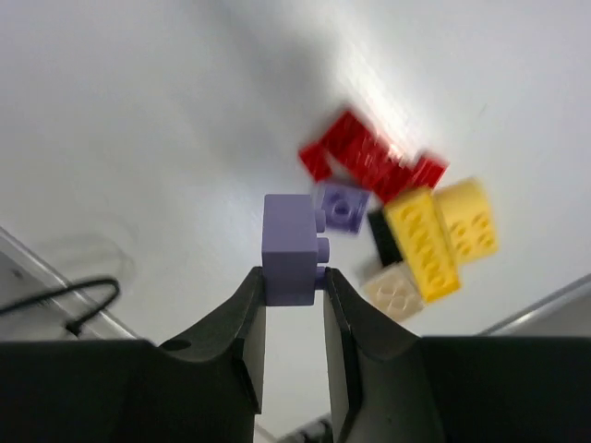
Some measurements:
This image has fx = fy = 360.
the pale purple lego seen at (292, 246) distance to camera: 12.8 cm.
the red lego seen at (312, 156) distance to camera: 23.8 cm.
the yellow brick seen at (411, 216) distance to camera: 24.6 cm.
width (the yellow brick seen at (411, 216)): 3.3 cm.
